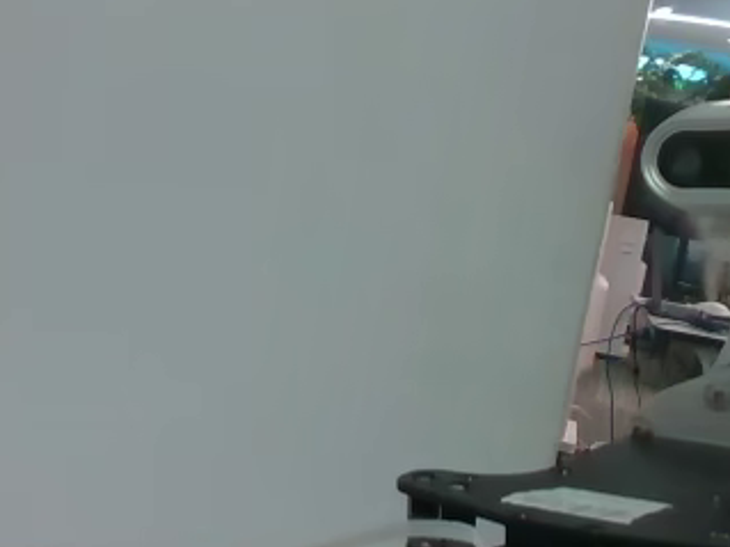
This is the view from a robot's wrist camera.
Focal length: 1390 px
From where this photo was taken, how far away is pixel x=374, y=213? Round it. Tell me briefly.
Approximately 31 in.
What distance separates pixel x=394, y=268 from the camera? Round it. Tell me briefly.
The depth is 31 in.
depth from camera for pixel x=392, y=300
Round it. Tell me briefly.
Its depth is about 31 in.
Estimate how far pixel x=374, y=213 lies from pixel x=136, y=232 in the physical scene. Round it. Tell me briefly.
That's roughly 6 in.
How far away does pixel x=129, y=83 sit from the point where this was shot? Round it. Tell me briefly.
Estimated at 33 in.
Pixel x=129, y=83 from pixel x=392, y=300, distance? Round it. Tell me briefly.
Best guess: 8 in.
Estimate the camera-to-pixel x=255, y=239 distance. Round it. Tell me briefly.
Looks like 32 in.
